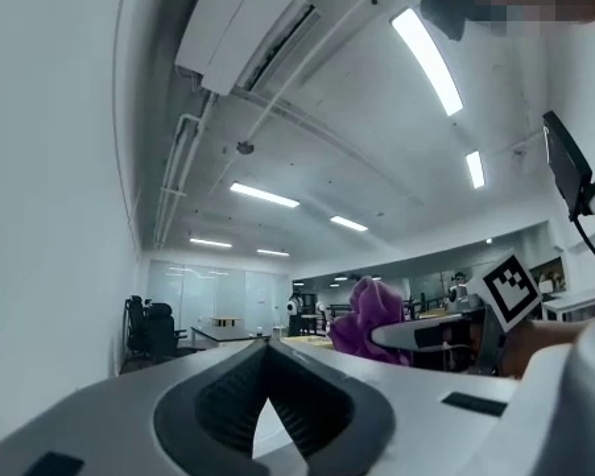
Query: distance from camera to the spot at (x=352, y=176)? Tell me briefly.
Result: Looks like 3.78 m.
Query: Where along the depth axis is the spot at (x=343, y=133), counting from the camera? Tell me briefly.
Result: About 2.71 m.
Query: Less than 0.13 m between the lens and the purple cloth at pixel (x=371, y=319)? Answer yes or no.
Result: No
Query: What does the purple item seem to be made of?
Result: It seems to be made of soft fabric.
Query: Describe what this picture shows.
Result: A wide-angle view from a gripper over a pale table shows another hand-held gripper with a black-and-white square marker near a crumpled purple item, in a large white room with ceiling lights and office chairs.
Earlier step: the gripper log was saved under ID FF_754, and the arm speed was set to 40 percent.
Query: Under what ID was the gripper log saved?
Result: The gripper log was saved under ID FF_754.
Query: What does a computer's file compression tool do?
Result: It makes files take up less storage space.
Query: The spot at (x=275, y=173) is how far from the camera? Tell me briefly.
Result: Maybe 3.67 m.
